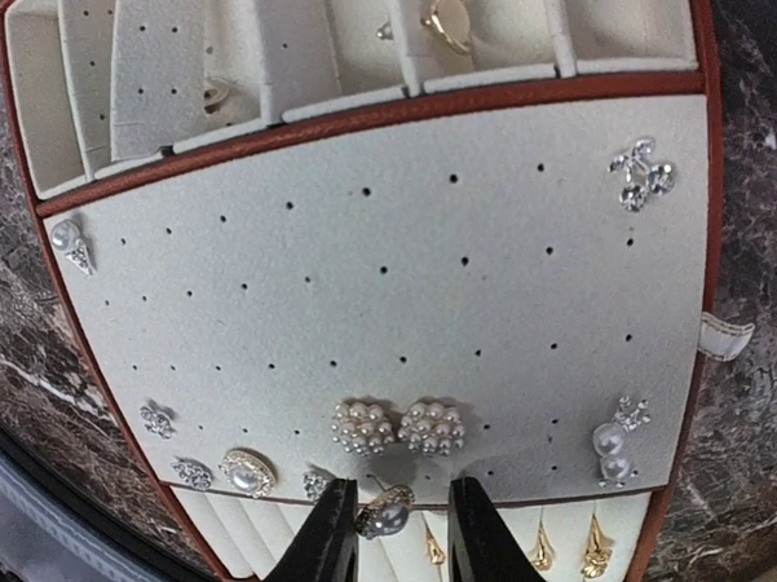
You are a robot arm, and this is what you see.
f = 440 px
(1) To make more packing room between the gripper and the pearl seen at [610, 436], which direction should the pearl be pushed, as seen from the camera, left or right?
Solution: right
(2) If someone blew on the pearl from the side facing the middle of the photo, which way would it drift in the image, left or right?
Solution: right
